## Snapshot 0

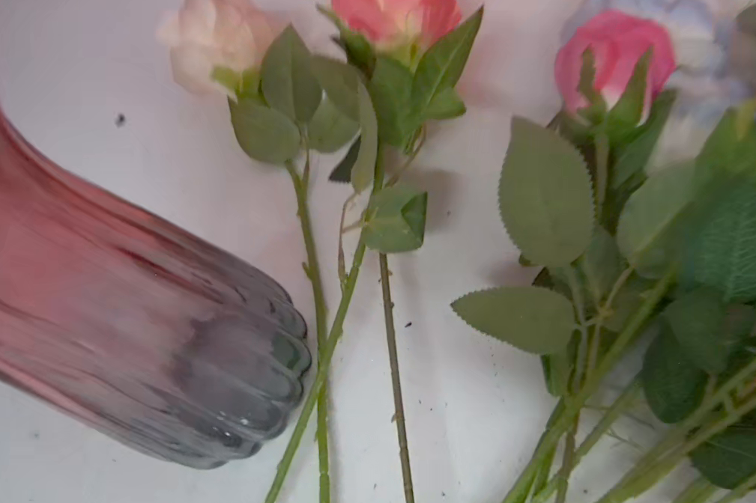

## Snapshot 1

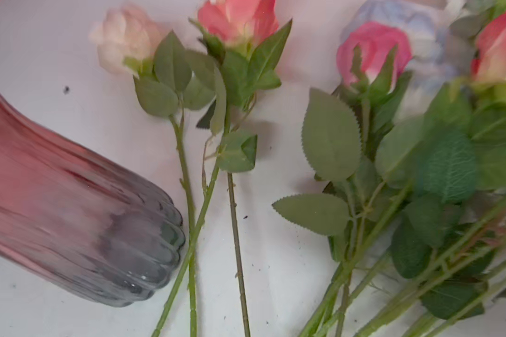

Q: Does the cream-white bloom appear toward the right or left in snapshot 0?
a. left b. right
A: a
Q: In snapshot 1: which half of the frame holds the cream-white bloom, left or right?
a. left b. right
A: a
